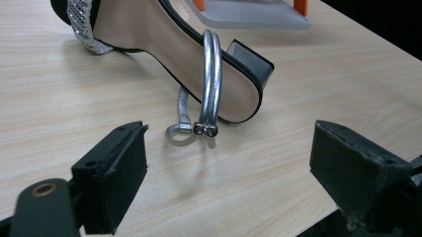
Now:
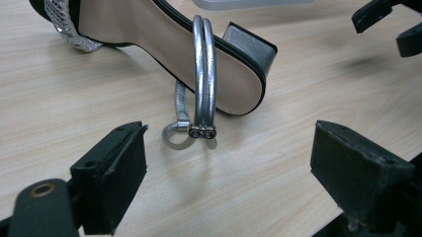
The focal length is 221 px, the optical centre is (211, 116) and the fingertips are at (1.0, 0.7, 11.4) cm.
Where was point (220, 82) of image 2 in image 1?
[223, 89]
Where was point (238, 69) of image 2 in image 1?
[239, 80]
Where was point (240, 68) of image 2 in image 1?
[241, 79]
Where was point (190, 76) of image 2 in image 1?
[194, 83]
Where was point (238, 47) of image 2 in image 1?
[240, 60]
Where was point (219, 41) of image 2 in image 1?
[223, 53]
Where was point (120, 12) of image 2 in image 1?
[135, 21]
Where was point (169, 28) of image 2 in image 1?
[179, 39]
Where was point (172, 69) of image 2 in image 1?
[178, 76]
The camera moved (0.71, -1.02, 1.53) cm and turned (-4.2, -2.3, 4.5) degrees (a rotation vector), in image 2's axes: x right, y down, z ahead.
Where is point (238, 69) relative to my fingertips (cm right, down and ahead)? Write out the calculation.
Same point in image 1: (239, 80)
Lens distortion: small
Without the rotation = (239, 80) rotated by (4.2, 2.3, -4.5) degrees = (245, 60)
Disparity in y = 60 - 69 = -9 px, too small to triangulate
Estimated depth ~ 15.8 cm
Right of the camera = (x - centre x) * depth / focal length = (238 - 211) * 15.8 / 221 = 1.9 cm
Down from the camera = (y - centre y) * depth / focal length = (69 - 116) * 15.8 / 221 = -3.4 cm
From the fingertips = (right, down, depth) - fingertips = (1.9, -3.4, 15.8) - (1.0, 0.7, 11.4) = (0.9, -4.1, 4.4) cm
Would closing now pinch that exact spot? no
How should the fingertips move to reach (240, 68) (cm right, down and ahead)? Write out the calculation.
Same point in image 1: (241, 79)
Lens distortion: small
Without the rotation = (241, 79) rotated by (4.2, 2.3, -4.5) degrees = (247, 59)
Disparity in y = 59 - 68 = -9 px, too small to triangulate
Estimated depth ~ 15.7 cm
Right of the camera = (x - centre x) * depth / focal length = (240 - 211) * 15.7 / 221 = 2.1 cm
Down from the camera = (y - centre y) * depth / focal length = (68 - 116) * 15.7 / 221 = -3.4 cm
From the fingertips = (right, down, depth) - fingertips = (2.1, -3.4, 15.7) - (1.0, 0.7, 11.4) = (1.1, -4.1, 4.3) cm
Would closing now pinch that exact spot? no
